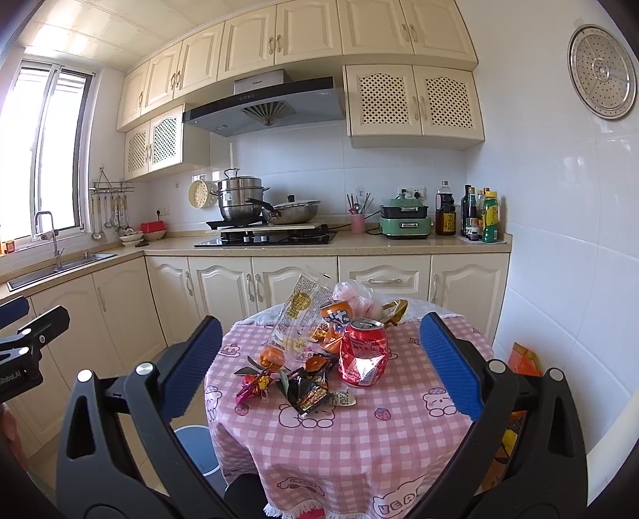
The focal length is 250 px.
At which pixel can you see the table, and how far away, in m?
(352, 439), 0.235 m

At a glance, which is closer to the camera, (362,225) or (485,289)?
(485,289)

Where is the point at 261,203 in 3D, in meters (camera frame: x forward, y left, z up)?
(1.112, 0.277, 0.198)

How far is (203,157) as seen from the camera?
1.60 m

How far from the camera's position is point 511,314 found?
835 millimetres

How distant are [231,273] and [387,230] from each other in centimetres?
79.0

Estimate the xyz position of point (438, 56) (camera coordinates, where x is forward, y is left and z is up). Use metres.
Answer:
(0.890, -0.613, 0.993)

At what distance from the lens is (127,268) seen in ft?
3.70

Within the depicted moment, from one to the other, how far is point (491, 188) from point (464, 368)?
1.34m

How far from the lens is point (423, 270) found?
0.99 meters

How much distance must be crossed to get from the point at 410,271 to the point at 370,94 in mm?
927

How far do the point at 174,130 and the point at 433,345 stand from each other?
187.0cm

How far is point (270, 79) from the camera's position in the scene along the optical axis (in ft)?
3.69

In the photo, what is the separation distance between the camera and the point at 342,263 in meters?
1.05

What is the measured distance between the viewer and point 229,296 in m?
1.19

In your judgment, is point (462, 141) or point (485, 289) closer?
point (485, 289)

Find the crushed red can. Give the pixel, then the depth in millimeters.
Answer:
[364, 351], 343 millimeters

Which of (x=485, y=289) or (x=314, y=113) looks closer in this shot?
(x=485, y=289)

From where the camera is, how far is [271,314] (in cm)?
61.8
